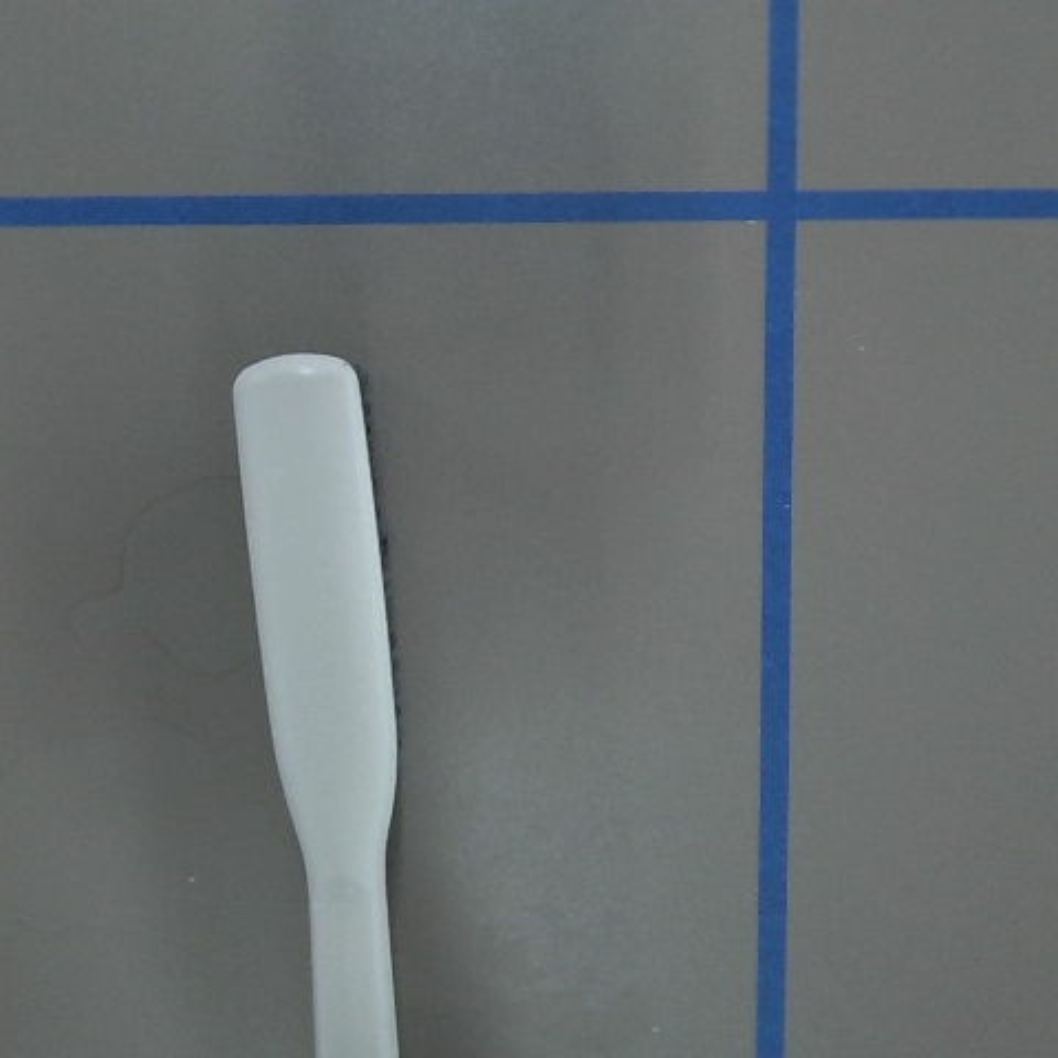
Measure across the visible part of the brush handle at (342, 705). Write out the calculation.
True span ≈ 3.8 cm
Edge pixels: (269, 714), (390, 700)
Span in the image = √((390 − 269)² + (714 − 700)²) = 122 px
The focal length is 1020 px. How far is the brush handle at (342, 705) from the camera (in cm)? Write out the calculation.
Depth = focal length × true span ÷ span in the image = 1020 × 3.8 ÷ 122 = 31.8 cm
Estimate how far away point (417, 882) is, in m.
0.363
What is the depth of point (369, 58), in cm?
35.0
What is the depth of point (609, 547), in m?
0.356
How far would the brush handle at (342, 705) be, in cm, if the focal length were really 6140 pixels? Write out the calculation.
Depth = focal length × true span ÷ span in the image = 6140 × 3.8 ÷ 122 = 191.2 cm
